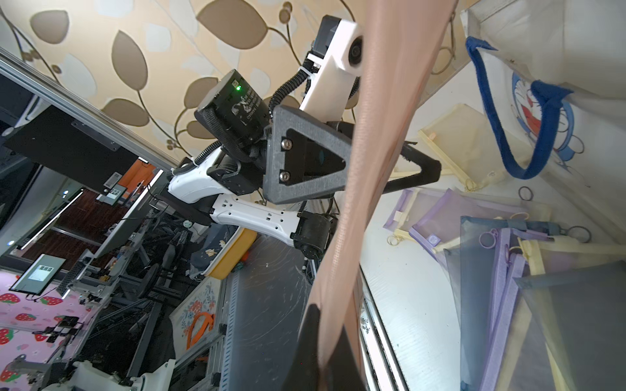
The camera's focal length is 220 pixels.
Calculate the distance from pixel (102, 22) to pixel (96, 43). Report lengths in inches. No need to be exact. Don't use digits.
two inches
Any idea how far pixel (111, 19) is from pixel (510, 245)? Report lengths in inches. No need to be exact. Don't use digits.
thirty-five inches
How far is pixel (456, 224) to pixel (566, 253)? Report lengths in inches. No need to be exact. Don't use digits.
five inches
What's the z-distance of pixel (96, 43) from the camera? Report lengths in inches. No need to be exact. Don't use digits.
twenty inches
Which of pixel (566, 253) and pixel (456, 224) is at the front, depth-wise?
pixel (566, 253)
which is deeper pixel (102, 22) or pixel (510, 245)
pixel (102, 22)
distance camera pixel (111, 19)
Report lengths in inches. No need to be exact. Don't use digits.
twenty inches
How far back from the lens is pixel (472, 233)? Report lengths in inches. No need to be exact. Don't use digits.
fourteen inches
